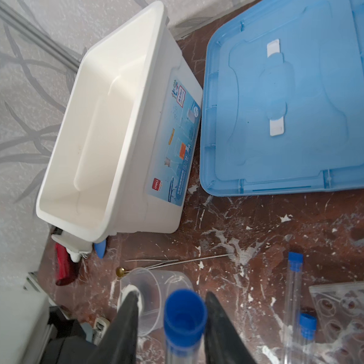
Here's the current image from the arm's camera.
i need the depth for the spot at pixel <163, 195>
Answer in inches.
Roughly 13 inches.

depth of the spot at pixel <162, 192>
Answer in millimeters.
Roughly 320 millimeters.

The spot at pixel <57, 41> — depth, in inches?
Roughly 27 inches.

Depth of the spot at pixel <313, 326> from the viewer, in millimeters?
Roughly 235 millimeters.

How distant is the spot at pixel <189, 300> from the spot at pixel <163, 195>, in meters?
Roughly 0.25 meters.

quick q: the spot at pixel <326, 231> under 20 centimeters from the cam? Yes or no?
No.

